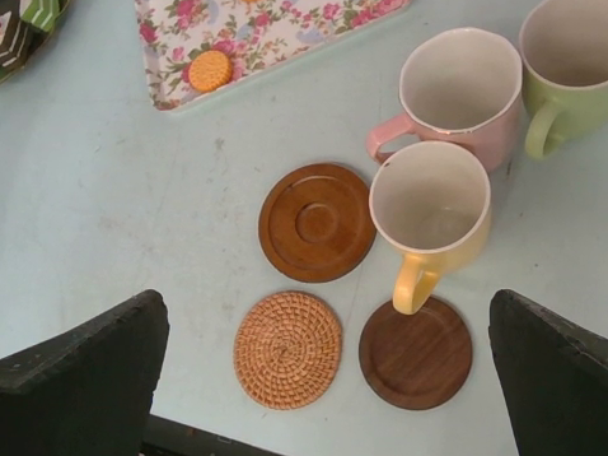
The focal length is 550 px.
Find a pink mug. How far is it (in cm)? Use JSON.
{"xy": [459, 80], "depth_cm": 41.2}
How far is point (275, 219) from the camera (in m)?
0.503
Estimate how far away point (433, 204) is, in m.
0.436
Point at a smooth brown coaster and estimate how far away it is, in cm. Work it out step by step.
Pixel: (415, 347)
Opposite edges: (359, 353), (471, 353)
Size in pixels = 471 - 359 = 112 px
True size ~ 8.8 cm
Depth = focal length * true size / size in pixels = 550 * 8.8 / 112 = 43.2 cm
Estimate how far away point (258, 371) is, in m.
0.469
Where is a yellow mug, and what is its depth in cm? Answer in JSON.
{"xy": [429, 195], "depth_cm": 42.6}
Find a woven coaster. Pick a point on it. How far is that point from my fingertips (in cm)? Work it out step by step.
Where the fingertips would meet: at (325, 300), depth ~ 14.9 cm
Woven coaster: at (288, 347), depth ~ 46.7 cm
Forward = object depth - fingertip depth = 46.7 - 14.9 = 31.8 cm
Right of the fingertips ~ -3.3 cm
Down from the fingertips ~ 7.8 cm
Total distance = sqrt(forward**2 + right**2 + down**2) = sqrt(31.8**2 + (-3.3)**2 + 7.8**2) = 32.9 cm
